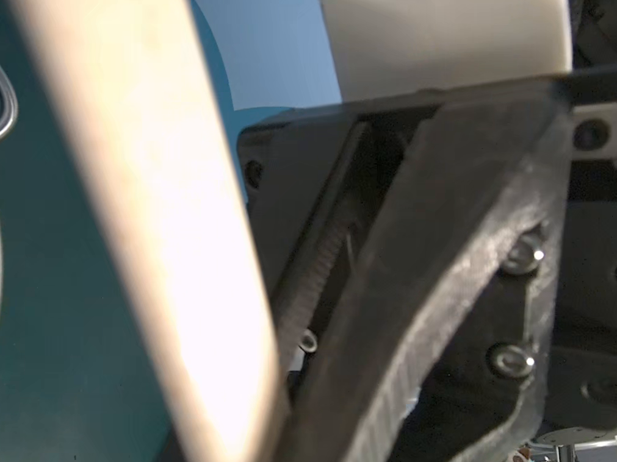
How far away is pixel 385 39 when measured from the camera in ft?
0.281

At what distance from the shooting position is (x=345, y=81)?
93mm

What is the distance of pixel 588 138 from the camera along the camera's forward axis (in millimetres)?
74

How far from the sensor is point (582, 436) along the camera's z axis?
93 mm

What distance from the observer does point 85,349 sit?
365 mm

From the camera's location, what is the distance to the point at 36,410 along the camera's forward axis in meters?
0.313
